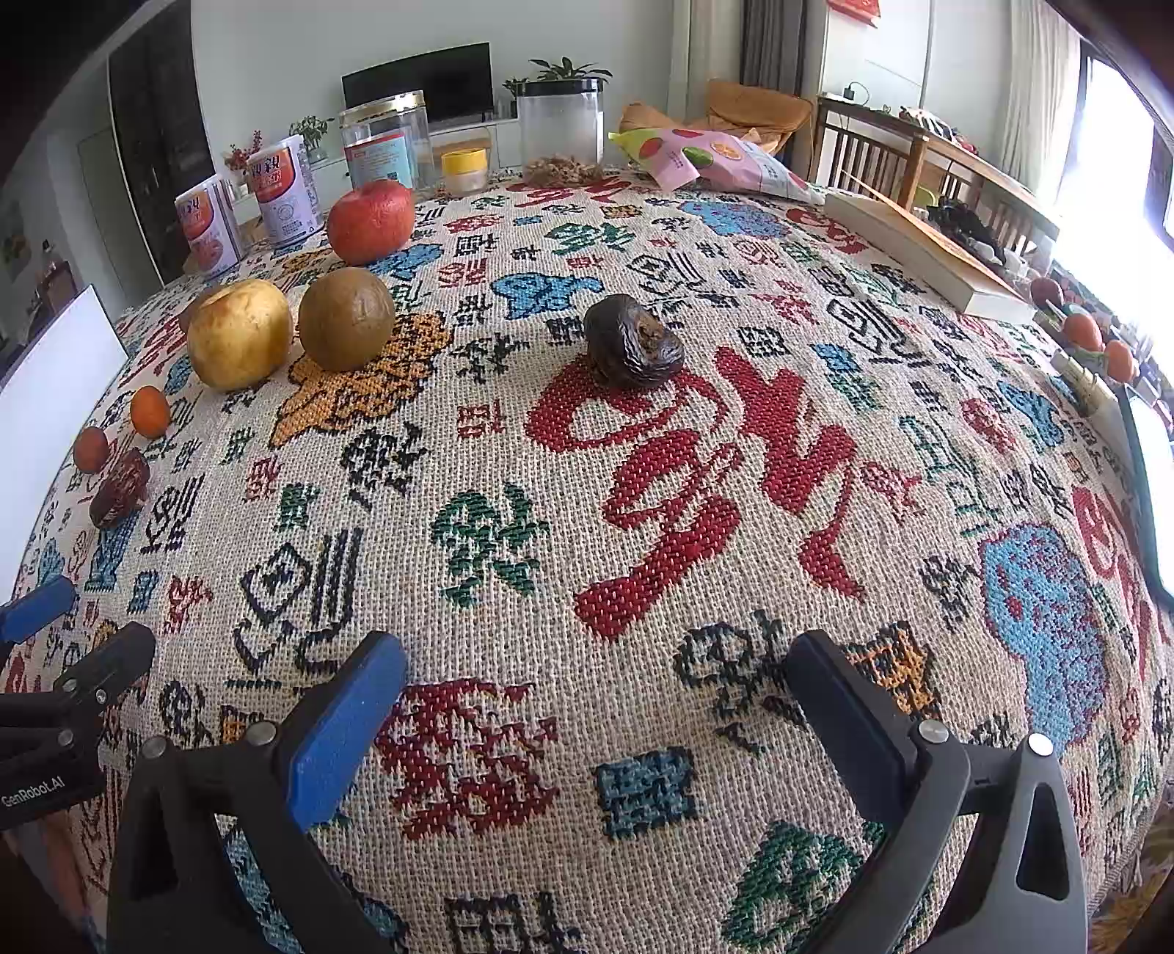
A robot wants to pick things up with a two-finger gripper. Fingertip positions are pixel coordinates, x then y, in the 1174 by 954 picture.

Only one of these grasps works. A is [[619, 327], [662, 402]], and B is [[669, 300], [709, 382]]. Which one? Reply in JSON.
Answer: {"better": "A", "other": "slips"}

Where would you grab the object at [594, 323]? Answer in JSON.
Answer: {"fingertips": [[554, 356], [710, 367]]}

